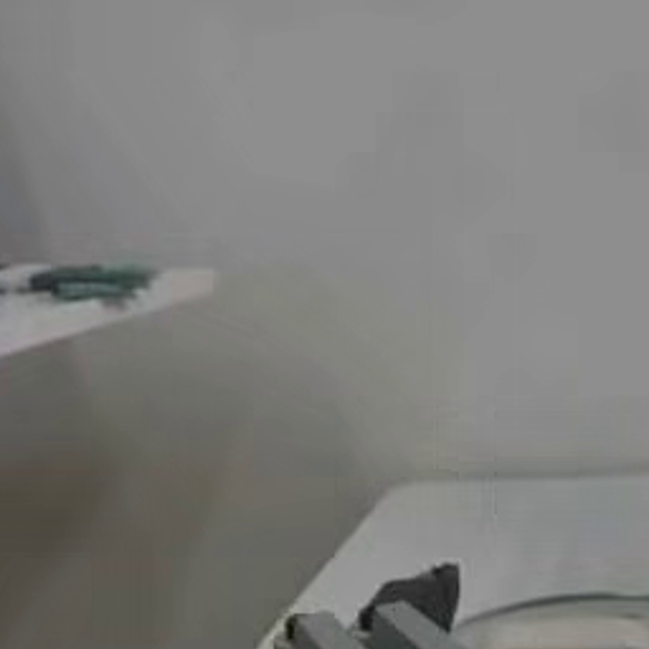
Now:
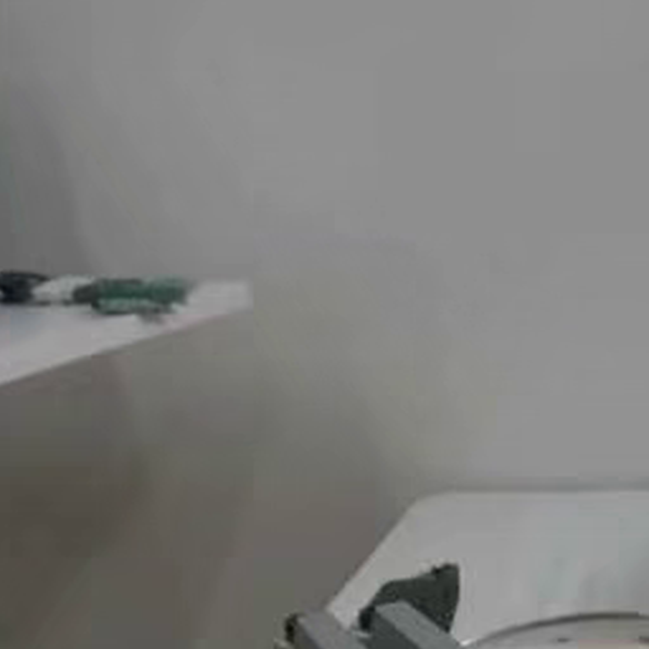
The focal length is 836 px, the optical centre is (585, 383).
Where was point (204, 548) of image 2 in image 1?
[173, 541]
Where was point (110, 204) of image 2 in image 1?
[68, 190]
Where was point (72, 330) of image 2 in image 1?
[30, 316]
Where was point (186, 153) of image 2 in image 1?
[146, 137]
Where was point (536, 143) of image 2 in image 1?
[504, 123]
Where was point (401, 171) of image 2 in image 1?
[368, 153]
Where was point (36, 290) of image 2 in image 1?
out of view
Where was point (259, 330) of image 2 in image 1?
[226, 318]
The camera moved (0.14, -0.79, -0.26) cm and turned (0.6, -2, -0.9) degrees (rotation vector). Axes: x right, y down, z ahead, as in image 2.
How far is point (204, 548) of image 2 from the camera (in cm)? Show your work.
Same point in image 1: (173, 541)
Lens distortion: small
Corrected for the turn = (173, 541) rotated by (-0.6, 2, 0.9) degrees = (205, 541)
Shift in y = 541 - 548 = -7 px, too small to triangulate
Estimated depth ≈ 82.2 cm
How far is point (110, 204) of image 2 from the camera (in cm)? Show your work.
Same point in image 1: (68, 190)
Lens distortion: too large to triangulate
Estimated depth ≈ 74.2 cm
